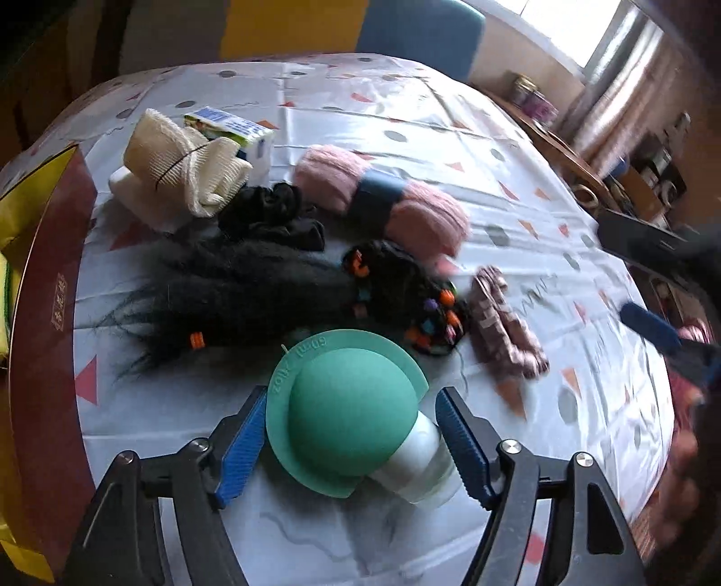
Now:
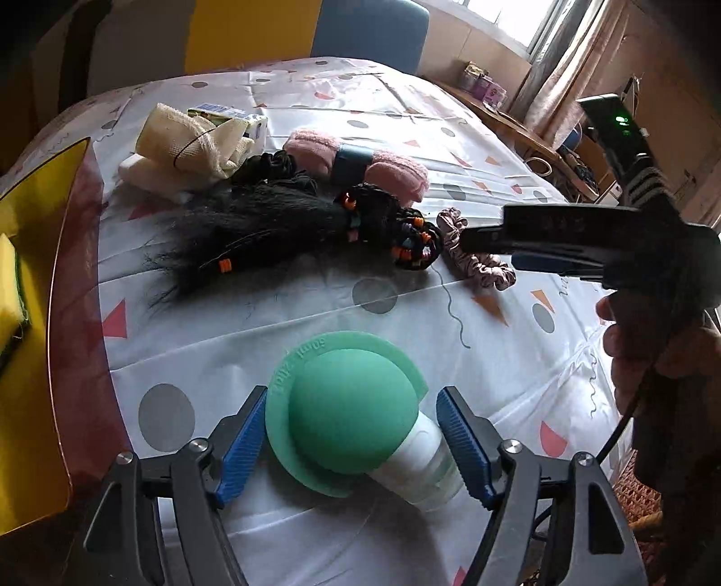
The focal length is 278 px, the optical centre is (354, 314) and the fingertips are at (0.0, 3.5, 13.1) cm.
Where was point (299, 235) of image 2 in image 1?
[290, 311]
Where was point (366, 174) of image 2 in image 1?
[392, 216]
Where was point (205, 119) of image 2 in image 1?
[197, 131]
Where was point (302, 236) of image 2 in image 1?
[294, 312]
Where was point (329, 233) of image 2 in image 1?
[329, 309]
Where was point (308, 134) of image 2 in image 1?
[325, 154]
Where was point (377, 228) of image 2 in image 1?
[393, 303]
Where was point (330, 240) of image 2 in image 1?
[330, 315]
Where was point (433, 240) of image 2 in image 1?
[460, 321]
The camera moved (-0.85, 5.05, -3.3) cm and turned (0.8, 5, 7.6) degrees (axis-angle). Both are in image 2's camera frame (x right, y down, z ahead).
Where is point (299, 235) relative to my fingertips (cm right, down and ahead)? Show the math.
Match in image 1: (290, 311)
Lens distortion: small
With the camera's turn undone = (290, 311) rotated by (-0.8, -5, -7.6) degrees = (264, 325)
Shift in y = 325 - 235 = 90 px
Pixels from centre = 325 - 314 = 11 px
Depth = (focal length · move down - pixels from centre · move ahead) / shift = (278 · 5.05 - 11 · (-3.3)) / 90 = (1403.9 - (-36.3)) / 90 = 1440.2 / 90 = 16.0 cm
Right of the camera ≈ -3.3 cm
Down from the camera ≈ -4.7 cm
From the fingertips = (right, down, depth) - fingertips = (-3.3, -4.7, 16.0) - (0.0, 3.5, 13.1) = (-3.3, -8.2, 2.9) cm
Between the fingers? no
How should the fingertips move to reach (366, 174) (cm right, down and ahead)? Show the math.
Match in image 1: (392, 216)
Lens distortion: too large to triangulate
Depth ≈ 20.2 cm
Right of the camera ≈ 1.0 cm
Down from the camera ≈ -11.3 cm
From the fingertips = (right, down, depth) - fingertips = (1.0, -11.3, 20.2) - (0.0, 3.5, 13.1) = (1.0, -14.8, 7.1) cm
Between the fingers? no
